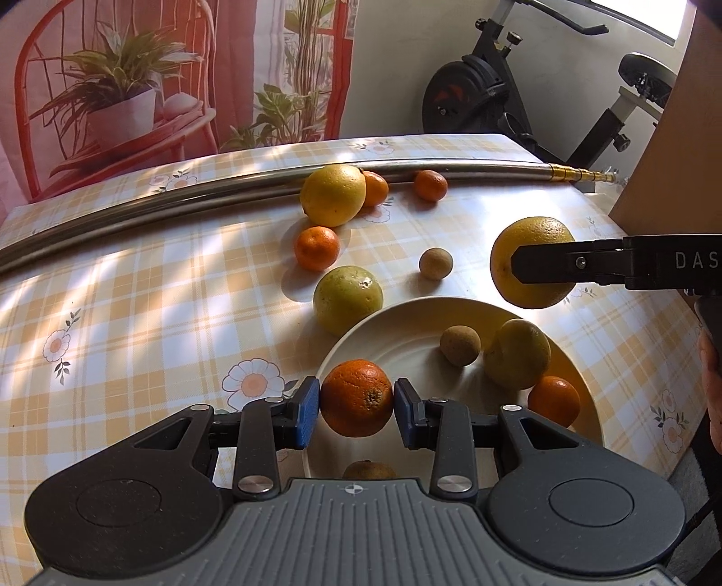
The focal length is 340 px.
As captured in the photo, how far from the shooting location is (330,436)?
0.568 feet

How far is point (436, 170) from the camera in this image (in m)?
0.37

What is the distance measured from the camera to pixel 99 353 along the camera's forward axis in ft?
0.64

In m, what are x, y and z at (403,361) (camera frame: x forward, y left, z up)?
(0.219, -0.032, -0.037)

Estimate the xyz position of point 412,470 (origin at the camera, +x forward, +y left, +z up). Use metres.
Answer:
(0.176, -0.033, -0.095)

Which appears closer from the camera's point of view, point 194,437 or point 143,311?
point 194,437

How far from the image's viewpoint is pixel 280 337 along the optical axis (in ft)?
0.75

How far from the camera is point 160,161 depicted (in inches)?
21.40

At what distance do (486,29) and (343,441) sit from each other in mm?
1329

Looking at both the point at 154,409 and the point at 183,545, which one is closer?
the point at 183,545

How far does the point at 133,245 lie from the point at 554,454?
0.34 meters

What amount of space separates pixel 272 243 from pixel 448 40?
1.49 meters

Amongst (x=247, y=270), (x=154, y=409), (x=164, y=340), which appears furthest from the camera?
(x=247, y=270)

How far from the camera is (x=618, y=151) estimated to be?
0.61 m

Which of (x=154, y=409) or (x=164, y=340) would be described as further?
(x=164, y=340)

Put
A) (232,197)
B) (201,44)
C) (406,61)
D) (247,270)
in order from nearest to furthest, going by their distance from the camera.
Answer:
(247,270) < (232,197) < (201,44) < (406,61)

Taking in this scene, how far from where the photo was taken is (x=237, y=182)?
29.8 cm

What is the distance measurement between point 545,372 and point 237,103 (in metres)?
0.78

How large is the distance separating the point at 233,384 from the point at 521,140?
0.88 meters

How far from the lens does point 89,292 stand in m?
0.23

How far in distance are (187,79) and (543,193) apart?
0.67m

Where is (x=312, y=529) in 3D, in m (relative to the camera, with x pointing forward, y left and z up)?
(0.048, 0.007, -0.038)

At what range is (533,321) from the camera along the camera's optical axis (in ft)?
0.86
